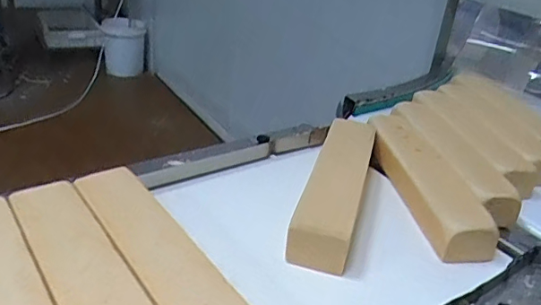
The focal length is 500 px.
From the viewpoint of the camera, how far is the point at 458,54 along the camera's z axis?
144.9cm

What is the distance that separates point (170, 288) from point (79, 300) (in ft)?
0.285

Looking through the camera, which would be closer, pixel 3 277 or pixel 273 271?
pixel 3 277

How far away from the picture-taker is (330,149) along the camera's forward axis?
811 millimetres

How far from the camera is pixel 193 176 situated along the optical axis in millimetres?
778

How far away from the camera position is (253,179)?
0.765 metres

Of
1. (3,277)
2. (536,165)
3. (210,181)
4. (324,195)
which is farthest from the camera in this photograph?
(536,165)

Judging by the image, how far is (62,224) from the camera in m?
0.576

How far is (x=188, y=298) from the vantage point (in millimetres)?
499

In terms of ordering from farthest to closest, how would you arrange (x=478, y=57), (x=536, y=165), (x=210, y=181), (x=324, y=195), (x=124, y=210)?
(x=478, y=57) → (x=536, y=165) → (x=210, y=181) → (x=324, y=195) → (x=124, y=210)

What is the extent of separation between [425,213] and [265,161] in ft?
0.892

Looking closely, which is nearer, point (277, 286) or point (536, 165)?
point (277, 286)

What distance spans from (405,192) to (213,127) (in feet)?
7.372

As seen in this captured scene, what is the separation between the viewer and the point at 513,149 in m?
0.900

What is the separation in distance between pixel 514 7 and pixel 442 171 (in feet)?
3.234

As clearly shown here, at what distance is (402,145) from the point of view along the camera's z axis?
2.803 feet

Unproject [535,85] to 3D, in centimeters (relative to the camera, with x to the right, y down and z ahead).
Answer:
(72.4, -18.2, 136.8)

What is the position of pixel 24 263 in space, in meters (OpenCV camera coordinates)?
(-0.254, 0.114, 0.517)

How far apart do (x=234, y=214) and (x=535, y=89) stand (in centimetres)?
106.4

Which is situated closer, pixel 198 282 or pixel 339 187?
pixel 198 282

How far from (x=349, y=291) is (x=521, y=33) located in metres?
1.365

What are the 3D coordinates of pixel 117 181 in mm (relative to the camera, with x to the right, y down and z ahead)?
(-202, 39, 662)

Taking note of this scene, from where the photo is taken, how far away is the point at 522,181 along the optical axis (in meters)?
0.864
